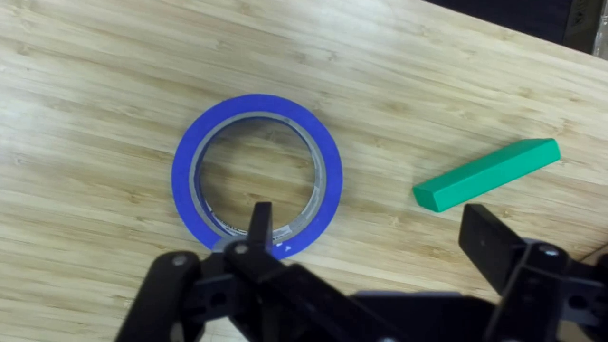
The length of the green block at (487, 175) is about 3.8 inches.
